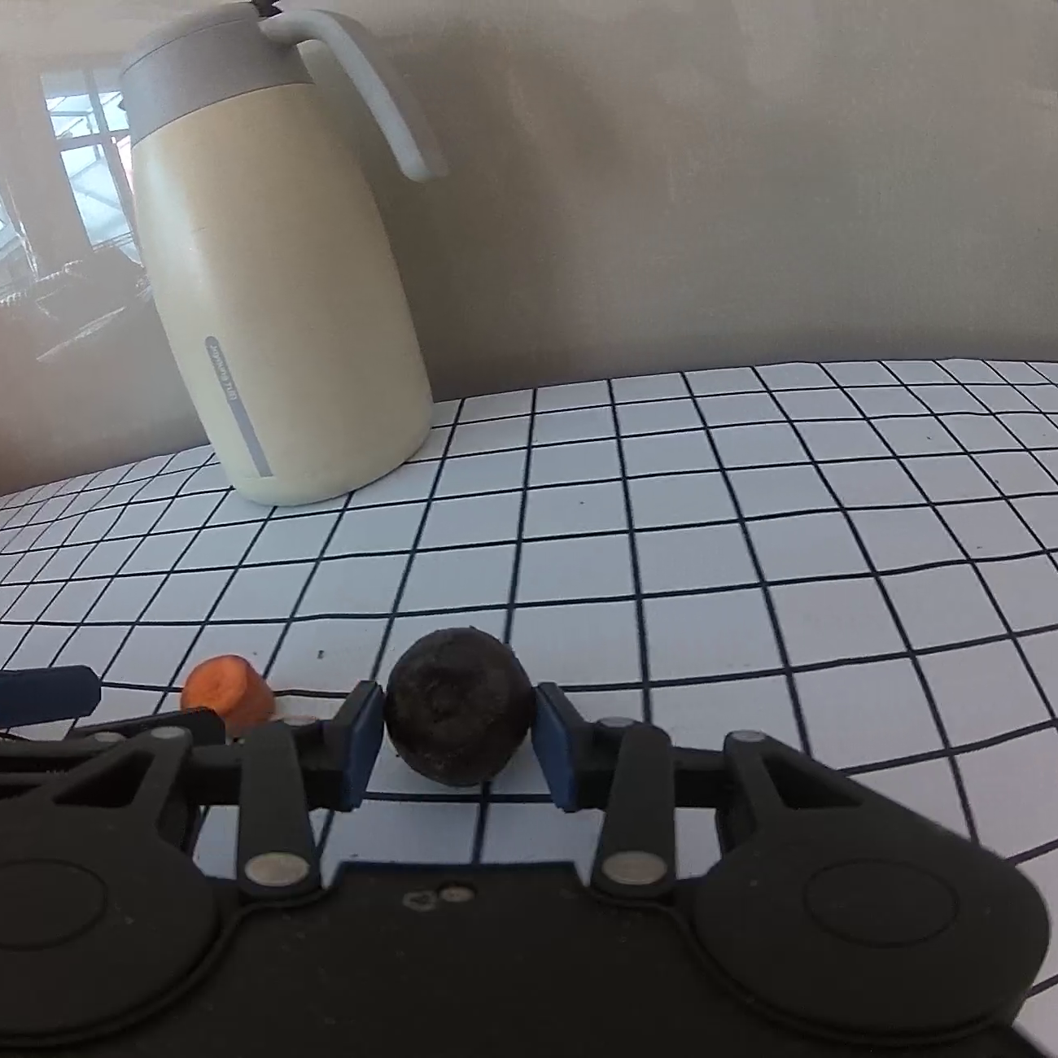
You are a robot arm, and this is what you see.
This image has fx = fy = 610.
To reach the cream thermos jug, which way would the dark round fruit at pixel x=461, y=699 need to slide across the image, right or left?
left

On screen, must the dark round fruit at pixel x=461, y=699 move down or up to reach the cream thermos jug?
up

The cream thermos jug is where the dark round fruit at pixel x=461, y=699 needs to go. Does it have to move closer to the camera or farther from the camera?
farther

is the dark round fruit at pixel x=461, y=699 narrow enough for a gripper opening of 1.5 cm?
nope

